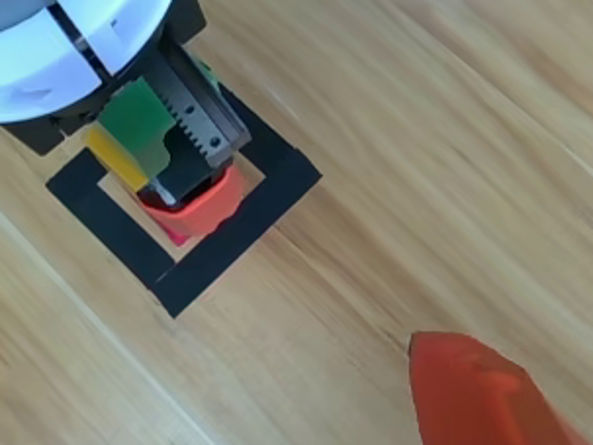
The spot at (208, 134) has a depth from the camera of 22.0 cm.
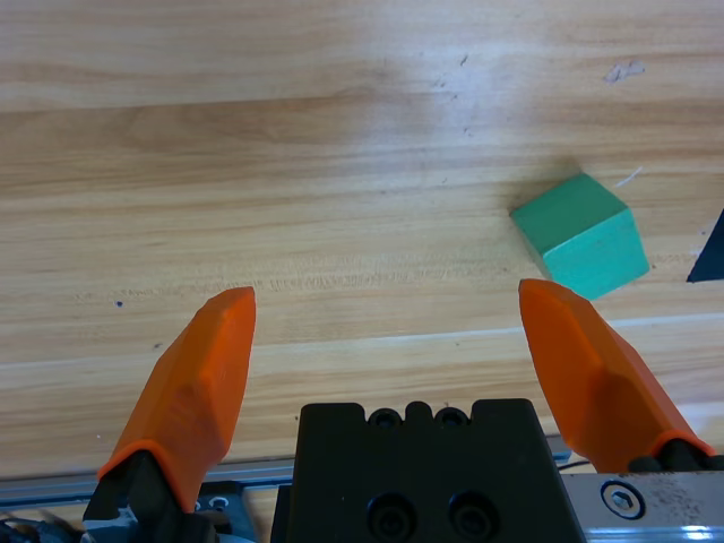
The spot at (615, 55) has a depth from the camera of 18.6 cm.
